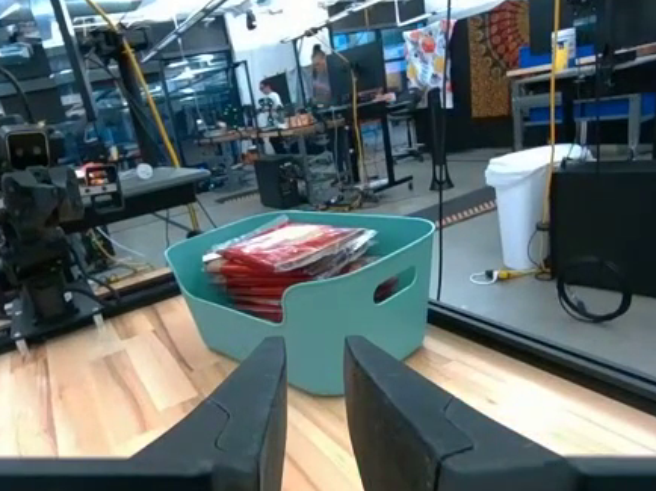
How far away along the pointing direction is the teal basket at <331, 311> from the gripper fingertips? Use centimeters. around 25.7 centimeters
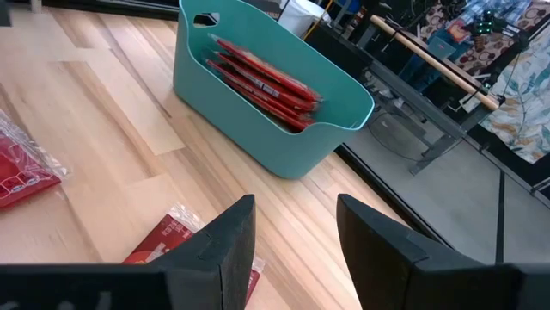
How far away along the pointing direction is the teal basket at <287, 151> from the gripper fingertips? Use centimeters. around 23.0 centimeters
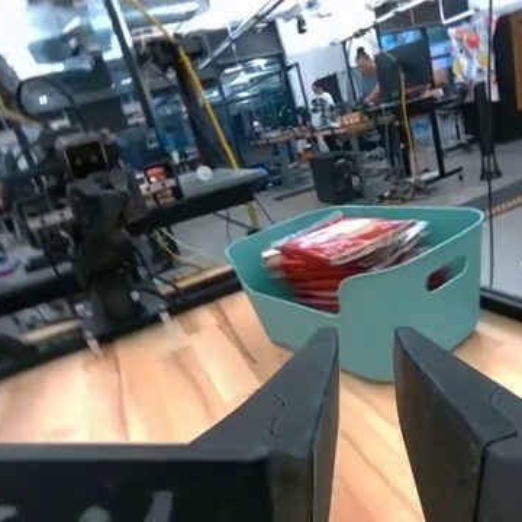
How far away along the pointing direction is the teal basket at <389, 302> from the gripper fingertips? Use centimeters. around 25.7 centimeters
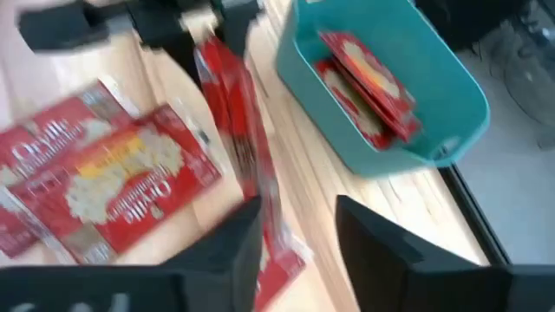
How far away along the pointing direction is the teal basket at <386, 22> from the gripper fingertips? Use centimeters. around 37.1 centimeters
